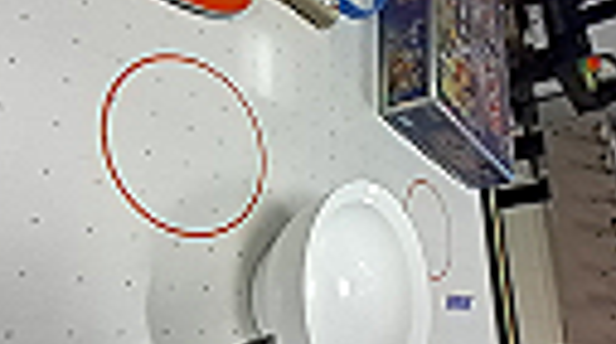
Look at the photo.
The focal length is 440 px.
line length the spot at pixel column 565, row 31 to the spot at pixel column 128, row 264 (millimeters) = 1922
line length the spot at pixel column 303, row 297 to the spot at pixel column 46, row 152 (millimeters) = 150
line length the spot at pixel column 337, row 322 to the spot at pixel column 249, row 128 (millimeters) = 162
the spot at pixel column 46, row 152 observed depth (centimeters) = 23.0
